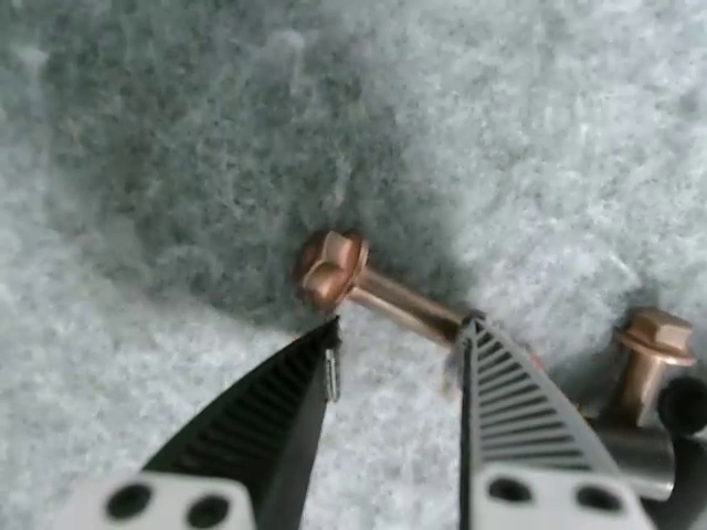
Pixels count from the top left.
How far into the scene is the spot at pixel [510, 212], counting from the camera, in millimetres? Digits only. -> 126
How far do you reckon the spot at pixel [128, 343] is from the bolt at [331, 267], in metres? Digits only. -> 0.050
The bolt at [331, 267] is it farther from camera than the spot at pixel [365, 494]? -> no
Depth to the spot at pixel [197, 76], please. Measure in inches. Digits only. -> 4.1
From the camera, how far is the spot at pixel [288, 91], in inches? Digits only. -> 4.3
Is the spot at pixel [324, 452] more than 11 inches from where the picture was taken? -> no
